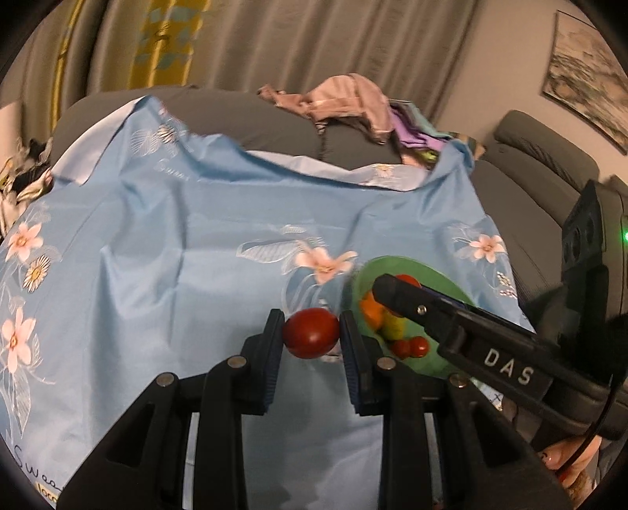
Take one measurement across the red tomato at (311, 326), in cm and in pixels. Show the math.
Real size ≈ 2.4 cm
Edge pixels: (311, 308), (311, 358)
Size in the image = 358 - 308 = 50 px
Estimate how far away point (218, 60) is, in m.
0.63
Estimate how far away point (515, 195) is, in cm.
63.4
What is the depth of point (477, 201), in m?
0.65
